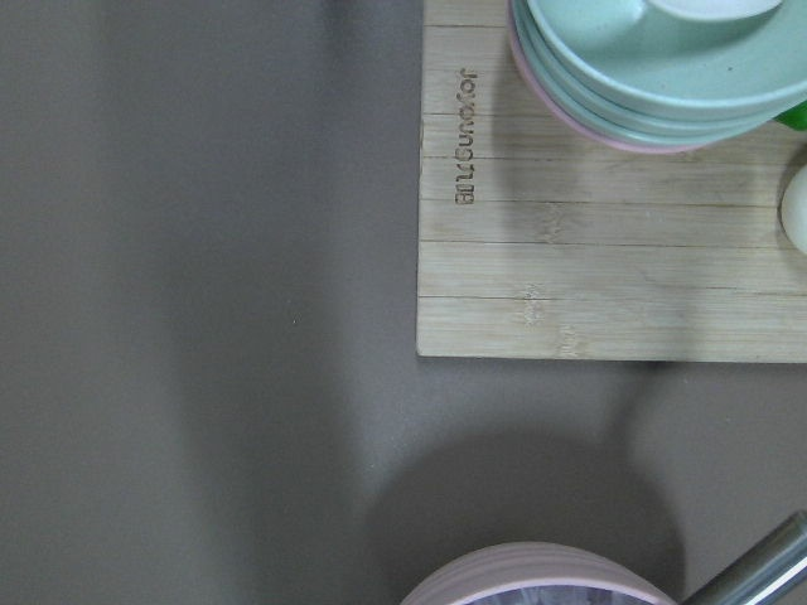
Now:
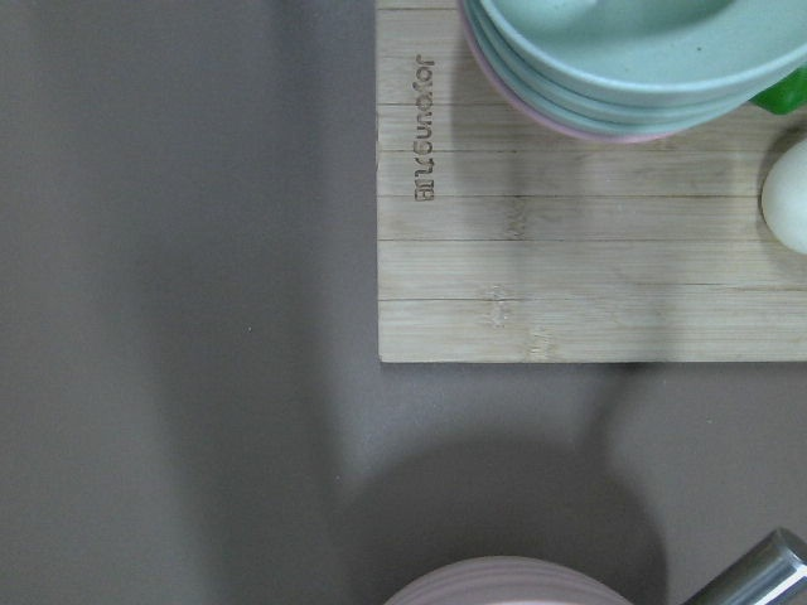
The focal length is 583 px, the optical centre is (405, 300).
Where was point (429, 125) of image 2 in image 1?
[470, 134]
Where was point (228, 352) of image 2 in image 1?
[274, 343]
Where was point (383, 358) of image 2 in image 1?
[421, 352]
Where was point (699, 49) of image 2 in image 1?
[729, 69]
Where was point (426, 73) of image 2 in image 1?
[470, 86]
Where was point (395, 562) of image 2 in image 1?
[425, 548]
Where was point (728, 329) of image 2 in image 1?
[747, 331]
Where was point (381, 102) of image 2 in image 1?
[426, 112]
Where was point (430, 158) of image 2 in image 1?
[471, 164]
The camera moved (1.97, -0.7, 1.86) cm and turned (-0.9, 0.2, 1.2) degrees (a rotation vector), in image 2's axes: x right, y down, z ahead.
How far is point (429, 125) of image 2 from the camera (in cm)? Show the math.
Match in image 1: (470, 134)
Lens distortion: small
With the camera's turn undone = (470, 134) rotated by (0.9, -0.2, -1.2) degrees = (465, 123)
Disparity in x = 465 - 429 = 36 px
Pixels from centre = 465 - 405 = 60 px
Depth = (focal length × move right - pixels from centre × move ahead) / disparity = (583 × 1.97 - 60 × 1.86) / 36 = (1148.51 - 111.6) / 36 = 1036.91 / 36 = 28.8 cm
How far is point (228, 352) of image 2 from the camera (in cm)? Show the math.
Match in image 1: (274, 343)
Lens distortion: small
With the camera's turn undone = (274, 343) rotated by (0.9, -0.2, -1.2) degrees = (273, 337)
Disparity in x = 273 - 228 = 45 px
Pixels from centre = 273 - 405 = -132 px
Depth = (focal length × move right - pixels from centre × move ahead) / disparity = (583 × 1.97 - (-132) × 1.86) / 45 = (1148.51 - (-245.52)) / 45 = 1394.03 / 45 = 31.0 cm
